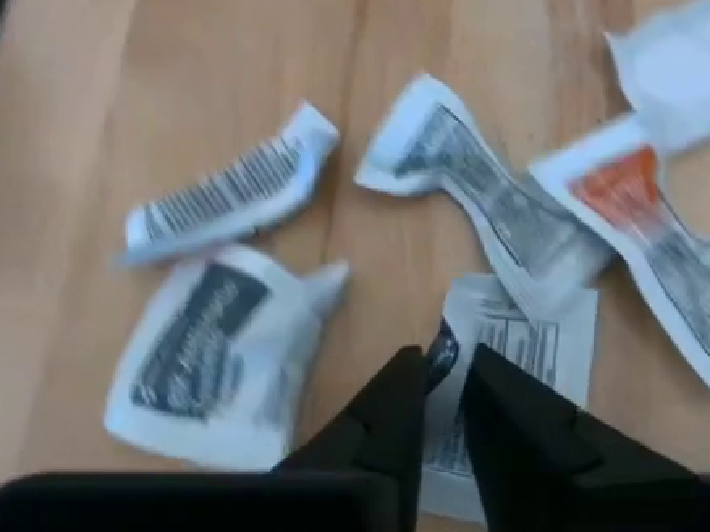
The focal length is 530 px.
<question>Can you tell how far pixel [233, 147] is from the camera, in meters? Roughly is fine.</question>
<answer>It's 0.13 m away.</answer>
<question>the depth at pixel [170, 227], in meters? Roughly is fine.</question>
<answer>I'd say 0.12 m.</answer>
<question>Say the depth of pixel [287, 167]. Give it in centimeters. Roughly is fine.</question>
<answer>12 cm from the camera.</answer>
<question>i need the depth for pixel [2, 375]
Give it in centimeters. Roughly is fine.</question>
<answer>That's 13 cm.</answer>
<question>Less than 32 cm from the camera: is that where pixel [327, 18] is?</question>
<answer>Yes</answer>
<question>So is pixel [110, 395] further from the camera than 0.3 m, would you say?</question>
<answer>No</answer>
